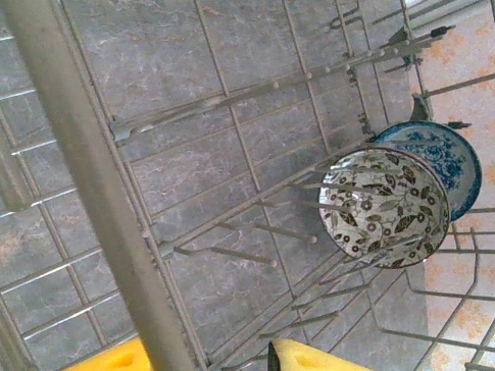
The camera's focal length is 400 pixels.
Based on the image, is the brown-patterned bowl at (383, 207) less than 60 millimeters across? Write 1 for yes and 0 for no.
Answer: 0
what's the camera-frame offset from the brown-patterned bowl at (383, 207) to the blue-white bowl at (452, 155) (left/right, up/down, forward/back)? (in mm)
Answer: right: 67 millimeters / up: 52 millimeters / back: 9 millimeters
